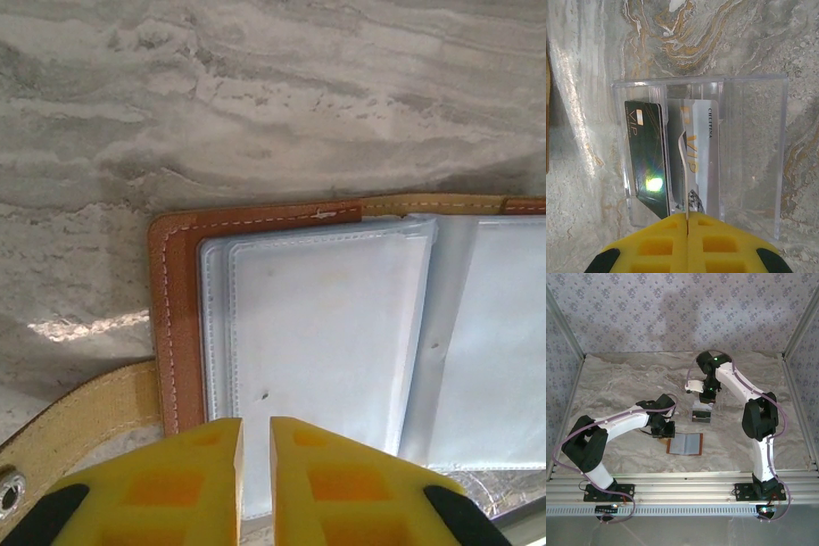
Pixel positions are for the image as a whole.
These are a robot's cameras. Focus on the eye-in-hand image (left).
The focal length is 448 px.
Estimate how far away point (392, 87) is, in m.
0.114
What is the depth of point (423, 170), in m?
0.127
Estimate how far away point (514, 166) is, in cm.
13.7
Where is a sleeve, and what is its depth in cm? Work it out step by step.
Position in the image: (324, 342)
Endpoints: (205, 374), (414, 365)
Span in the image = √((414 - 205)² + (374 - 365)²) = 209 px
True span ≈ 6.2 cm
Depth = focal length × true span / span in the image = 448 × 6.2 / 209 = 13.3 cm
